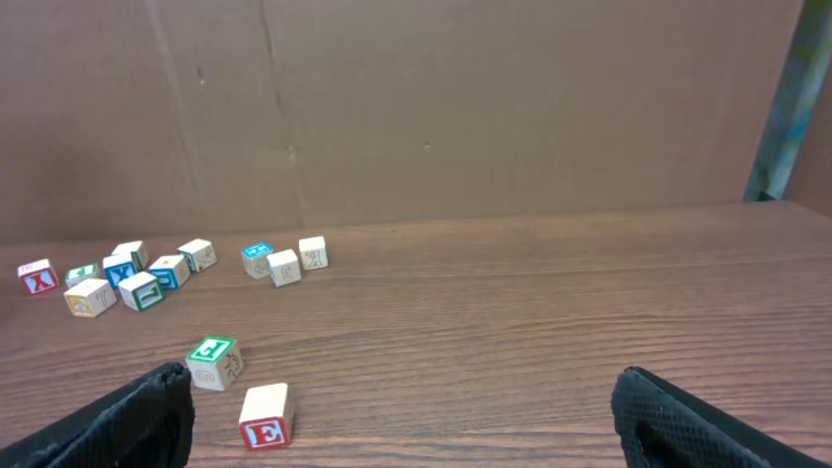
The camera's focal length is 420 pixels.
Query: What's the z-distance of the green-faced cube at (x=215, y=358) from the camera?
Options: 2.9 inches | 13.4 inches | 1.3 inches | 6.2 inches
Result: 13.4 inches
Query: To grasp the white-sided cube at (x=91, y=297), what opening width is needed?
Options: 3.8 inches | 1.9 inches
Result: 1.9 inches
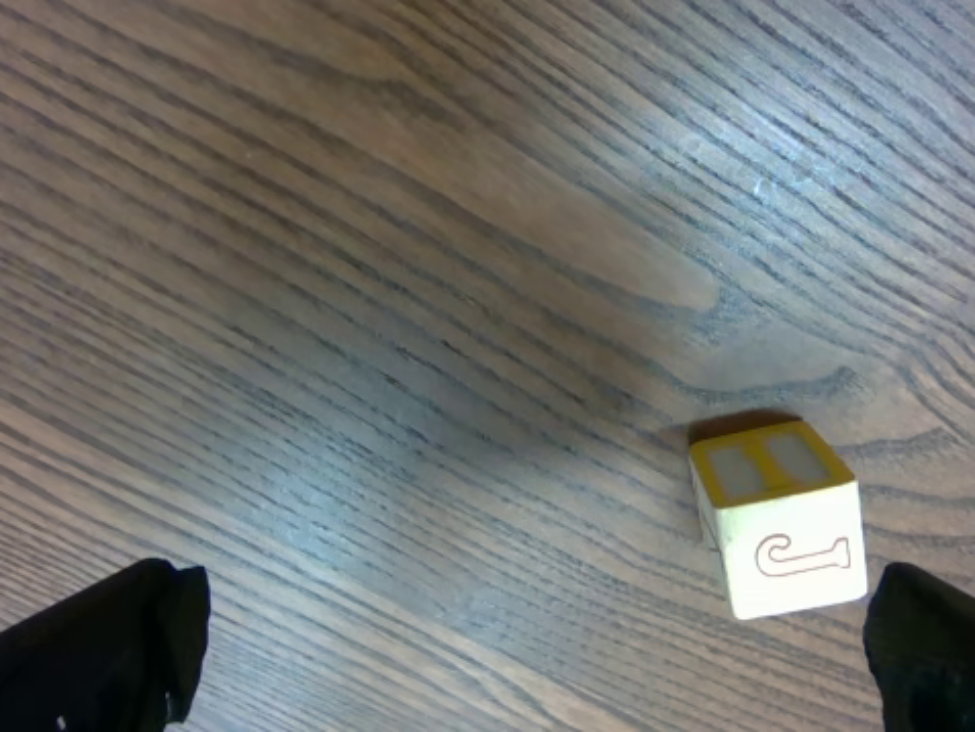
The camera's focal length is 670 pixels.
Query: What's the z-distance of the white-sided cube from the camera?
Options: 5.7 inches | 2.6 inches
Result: 5.7 inches
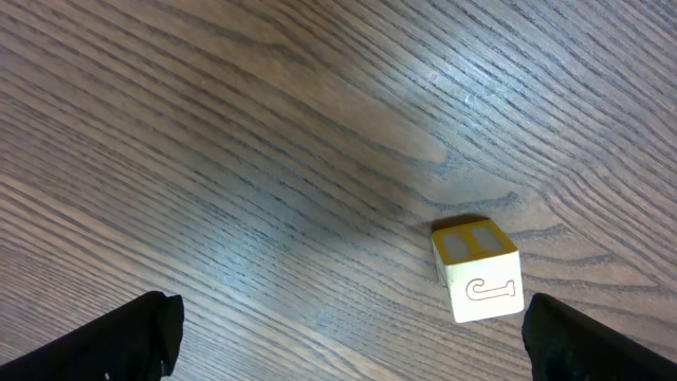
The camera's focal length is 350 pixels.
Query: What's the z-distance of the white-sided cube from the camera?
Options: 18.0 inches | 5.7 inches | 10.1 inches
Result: 5.7 inches
